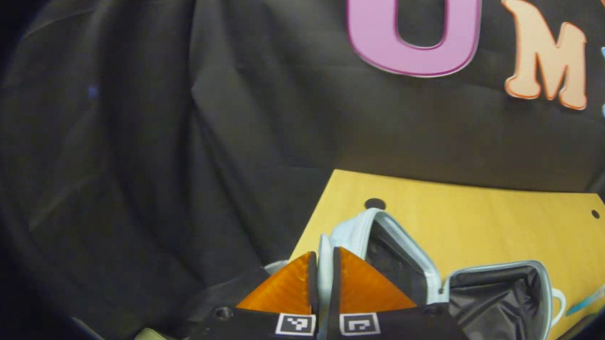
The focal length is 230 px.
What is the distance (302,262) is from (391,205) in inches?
18.99

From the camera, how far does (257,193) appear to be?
2.626 ft

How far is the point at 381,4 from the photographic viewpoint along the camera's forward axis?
33.5 centimetres

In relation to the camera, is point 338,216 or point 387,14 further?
point 338,216

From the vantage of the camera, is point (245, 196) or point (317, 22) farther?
point (245, 196)

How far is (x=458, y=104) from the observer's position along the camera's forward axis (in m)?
0.436

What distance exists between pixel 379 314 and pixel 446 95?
544 millimetres

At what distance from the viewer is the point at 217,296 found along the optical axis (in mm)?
721

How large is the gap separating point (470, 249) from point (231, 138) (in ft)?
2.384

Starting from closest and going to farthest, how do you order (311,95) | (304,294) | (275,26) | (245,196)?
(304,294) → (275,26) → (311,95) → (245,196)

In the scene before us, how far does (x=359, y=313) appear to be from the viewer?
0.244 feet

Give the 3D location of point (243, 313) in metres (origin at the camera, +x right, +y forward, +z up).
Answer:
(-0.024, 0.070, -0.062)

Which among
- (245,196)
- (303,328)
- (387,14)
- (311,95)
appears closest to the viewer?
(303,328)

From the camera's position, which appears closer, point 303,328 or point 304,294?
point 303,328

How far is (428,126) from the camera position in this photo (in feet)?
1.674

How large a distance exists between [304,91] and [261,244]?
71.0 centimetres

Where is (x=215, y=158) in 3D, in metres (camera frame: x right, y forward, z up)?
(-0.271, 0.681, 0.037)

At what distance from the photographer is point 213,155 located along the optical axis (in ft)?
2.208

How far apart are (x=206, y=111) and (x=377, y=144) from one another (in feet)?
1.641

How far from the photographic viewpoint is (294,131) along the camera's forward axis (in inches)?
25.73

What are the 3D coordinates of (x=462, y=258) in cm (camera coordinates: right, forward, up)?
(33.5, 37.5, -22.8)

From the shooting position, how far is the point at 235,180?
747mm

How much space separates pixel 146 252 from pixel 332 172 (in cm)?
64.7
